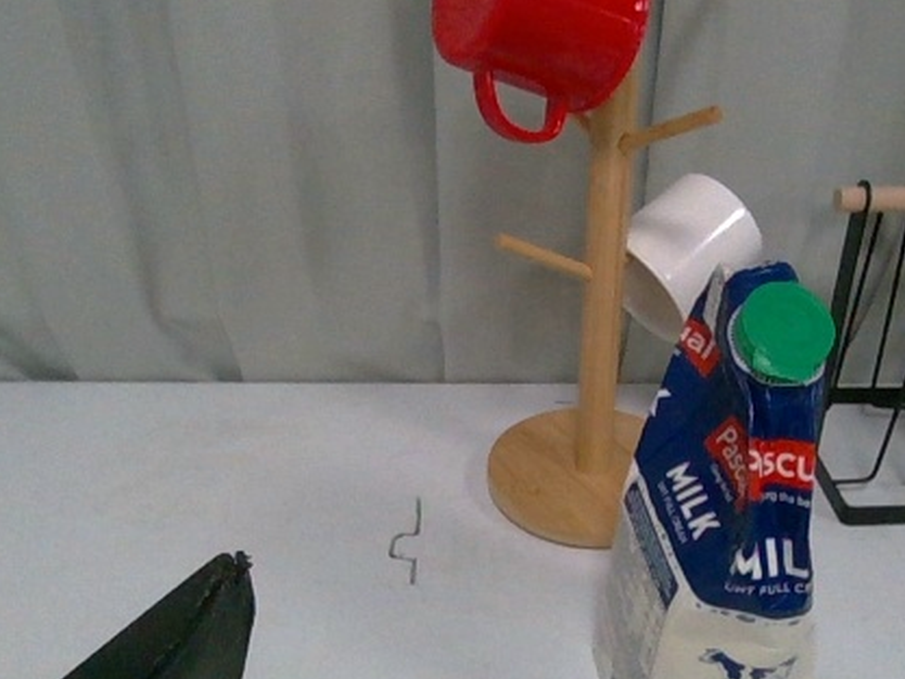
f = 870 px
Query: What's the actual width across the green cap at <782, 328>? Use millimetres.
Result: 30 mm
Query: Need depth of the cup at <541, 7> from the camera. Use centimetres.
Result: 32.9 cm
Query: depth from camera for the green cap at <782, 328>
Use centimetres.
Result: 26.4 cm
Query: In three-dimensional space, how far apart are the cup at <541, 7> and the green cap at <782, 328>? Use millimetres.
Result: 159 mm
